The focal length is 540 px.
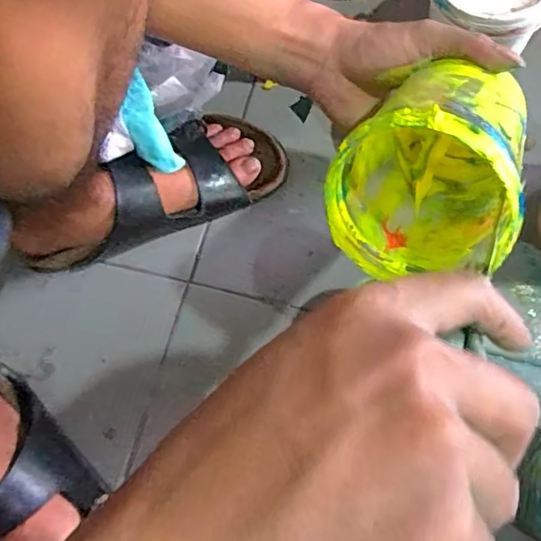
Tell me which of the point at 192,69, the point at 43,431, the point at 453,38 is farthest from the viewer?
the point at 43,431

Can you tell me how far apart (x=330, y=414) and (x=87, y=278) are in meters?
0.506

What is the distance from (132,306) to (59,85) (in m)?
0.373

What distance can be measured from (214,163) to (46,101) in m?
0.312

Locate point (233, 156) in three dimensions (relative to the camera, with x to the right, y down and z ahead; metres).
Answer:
(-0.035, -0.119, 0.557)

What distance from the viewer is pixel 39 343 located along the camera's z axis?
594 millimetres

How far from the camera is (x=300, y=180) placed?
0.588 metres

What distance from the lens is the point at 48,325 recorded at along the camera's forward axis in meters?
0.597

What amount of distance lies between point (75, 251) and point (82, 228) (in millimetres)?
55

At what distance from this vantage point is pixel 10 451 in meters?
0.506

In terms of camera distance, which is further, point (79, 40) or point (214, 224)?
point (214, 224)

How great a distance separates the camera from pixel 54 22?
0.206m

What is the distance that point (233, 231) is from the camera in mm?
591

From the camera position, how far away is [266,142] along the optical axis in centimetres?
56.9

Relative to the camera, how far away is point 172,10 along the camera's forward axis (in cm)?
35.0

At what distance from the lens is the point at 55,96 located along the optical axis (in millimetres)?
244

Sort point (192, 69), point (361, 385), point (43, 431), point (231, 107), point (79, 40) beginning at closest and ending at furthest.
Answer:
point (361, 385), point (79, 40), point (192, 69), point (43, 431), point (231, 107)

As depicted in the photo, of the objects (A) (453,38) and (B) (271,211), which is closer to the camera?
(A) (453,38)

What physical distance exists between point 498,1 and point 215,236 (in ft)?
1.203

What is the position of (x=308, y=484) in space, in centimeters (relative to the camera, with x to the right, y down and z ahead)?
(1.0, 4.7, 12.8)

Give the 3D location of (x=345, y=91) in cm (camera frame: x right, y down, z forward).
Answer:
(5.2, -12.4, 36.0)

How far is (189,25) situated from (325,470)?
0.315m
